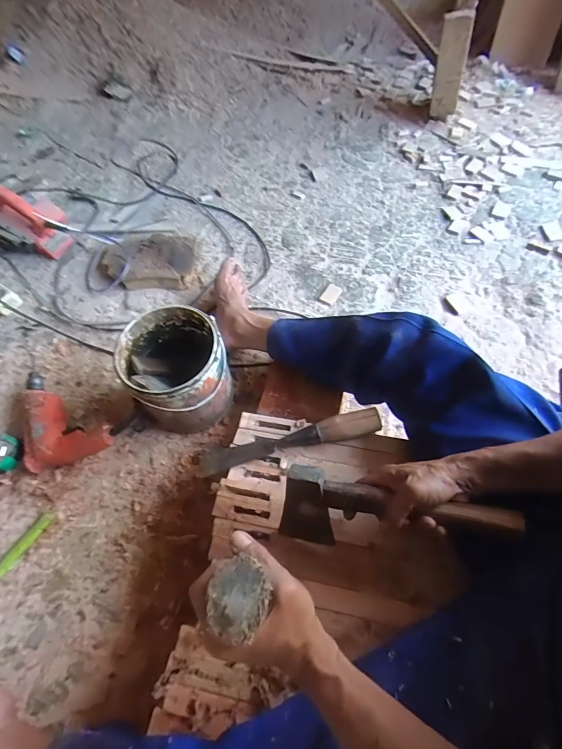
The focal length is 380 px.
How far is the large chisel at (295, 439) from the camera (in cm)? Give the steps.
Opposite edges: (199, 465), (380, 417)
True size: about 29.0 cm
Size in pixels = sqrt((380 - 199)^2 + (465 - 417)^2) = 187 px
Distance = focal length * true size / size in pixels = 380 * 29.0 / 187 = 58.9 cm
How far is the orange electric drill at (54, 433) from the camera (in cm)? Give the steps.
Opposite edges: (36, 372), (36, 474)
True size: about 19.7 cm
Size in pixels = 474 - 372 = 102 px
Distance = focal length * true size / size in pixels = 380 * 19.7 / 102 = 73.4 cm
